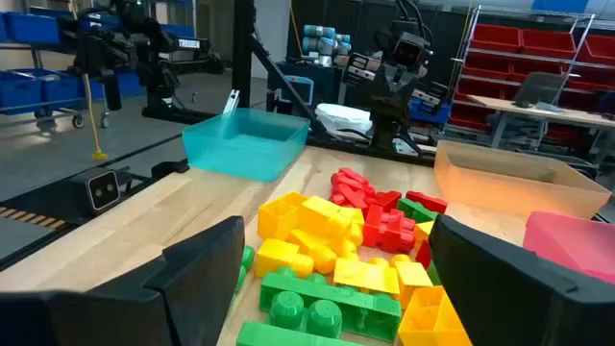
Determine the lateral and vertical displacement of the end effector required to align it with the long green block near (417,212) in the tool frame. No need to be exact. Go 144 mm right and 150 mm down.
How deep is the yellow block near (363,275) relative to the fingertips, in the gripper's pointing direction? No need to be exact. Roughly 156 mm.
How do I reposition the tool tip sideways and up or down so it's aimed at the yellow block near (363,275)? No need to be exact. About 43 mm right and 144 mm down.
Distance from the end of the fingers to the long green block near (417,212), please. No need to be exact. It measures 366 mm.
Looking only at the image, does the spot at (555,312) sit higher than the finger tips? No.
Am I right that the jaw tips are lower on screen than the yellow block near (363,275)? No.
